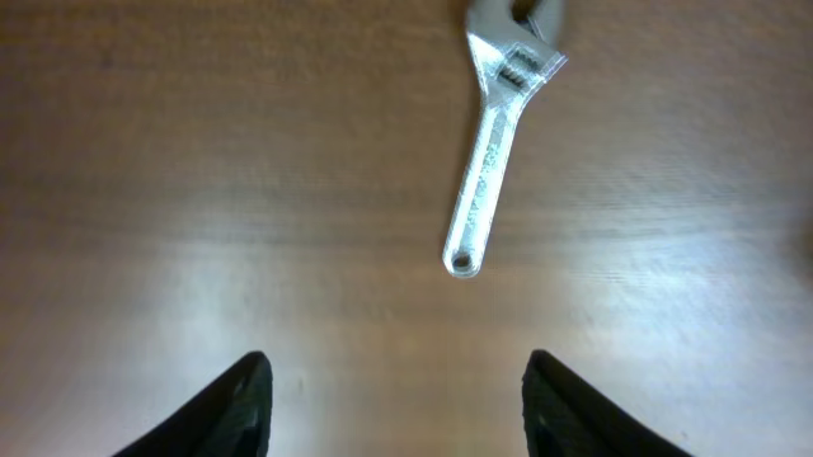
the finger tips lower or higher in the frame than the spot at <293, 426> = higher
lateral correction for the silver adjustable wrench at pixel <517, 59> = right
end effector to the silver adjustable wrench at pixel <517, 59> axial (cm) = 11
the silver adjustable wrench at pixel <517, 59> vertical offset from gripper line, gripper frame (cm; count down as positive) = -6
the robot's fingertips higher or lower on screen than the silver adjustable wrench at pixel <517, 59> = lower
